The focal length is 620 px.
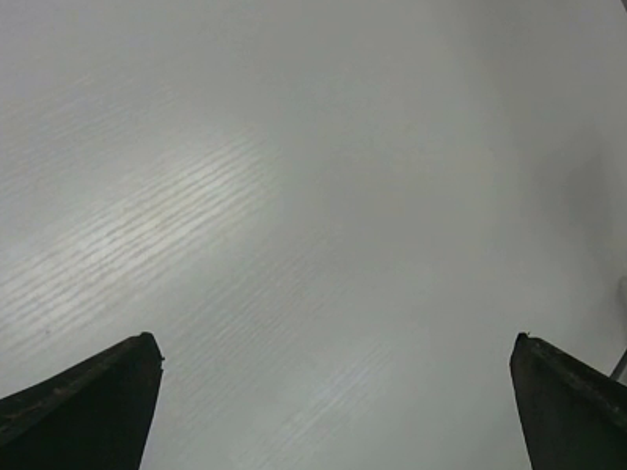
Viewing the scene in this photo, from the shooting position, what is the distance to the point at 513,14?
564 millimetres

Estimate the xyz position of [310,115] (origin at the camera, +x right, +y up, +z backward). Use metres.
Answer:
(-0.001, 0.080, -0.421)

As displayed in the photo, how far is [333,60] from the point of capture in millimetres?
441

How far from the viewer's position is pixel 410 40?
0.486 meters

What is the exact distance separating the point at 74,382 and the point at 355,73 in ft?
1.223

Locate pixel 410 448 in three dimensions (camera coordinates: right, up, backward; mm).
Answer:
(66, -145, -407)

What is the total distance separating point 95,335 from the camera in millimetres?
321

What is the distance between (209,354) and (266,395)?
43 millimetres

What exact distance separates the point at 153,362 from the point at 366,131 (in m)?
0.319

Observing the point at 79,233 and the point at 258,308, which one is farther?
the point at 258,308

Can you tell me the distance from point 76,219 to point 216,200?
0.079 m

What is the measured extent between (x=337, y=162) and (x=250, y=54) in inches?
3.49

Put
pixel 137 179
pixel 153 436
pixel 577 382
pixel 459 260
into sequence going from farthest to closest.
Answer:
pixel 459 260 → pixel 137 179 → pixel 153 436 → pixel 577 382

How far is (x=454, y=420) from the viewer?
1.415 feet

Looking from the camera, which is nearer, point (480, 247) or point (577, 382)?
point (577, 382)

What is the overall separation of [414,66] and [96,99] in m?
0.243

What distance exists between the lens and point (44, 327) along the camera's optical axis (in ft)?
1.019

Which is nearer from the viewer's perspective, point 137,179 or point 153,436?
point 153,436

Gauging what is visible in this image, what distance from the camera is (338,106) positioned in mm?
434

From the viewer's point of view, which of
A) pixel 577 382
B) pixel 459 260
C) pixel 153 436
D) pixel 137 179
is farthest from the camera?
pixel 459 260

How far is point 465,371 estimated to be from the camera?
1.463 feet

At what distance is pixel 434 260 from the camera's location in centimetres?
45.1

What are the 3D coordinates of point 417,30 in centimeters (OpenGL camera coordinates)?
(8.3, 16.1, -49.2)
